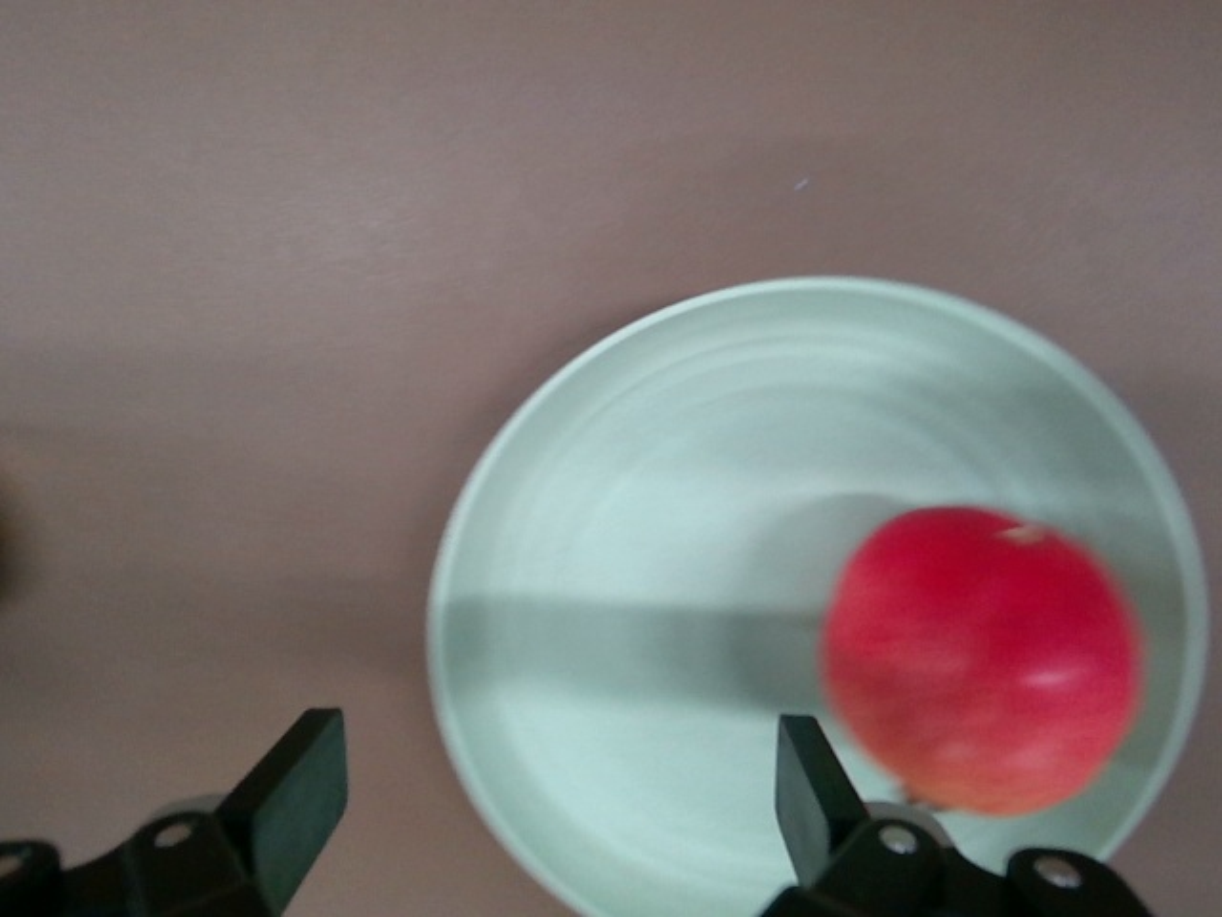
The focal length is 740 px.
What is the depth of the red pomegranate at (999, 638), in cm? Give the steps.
Real span ≈ 7.4 cm
Endpoints: (882, 766), (1083, 547)
Apparent span = √((1083 - 882)² + (766 - 547)²) = 297 px
Distance = focal length · real span / apparent span = 740 · 7.4 / 297 = 18.4 cm
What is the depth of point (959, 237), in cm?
21.7
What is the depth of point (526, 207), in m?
0.23
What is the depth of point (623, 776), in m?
0.25
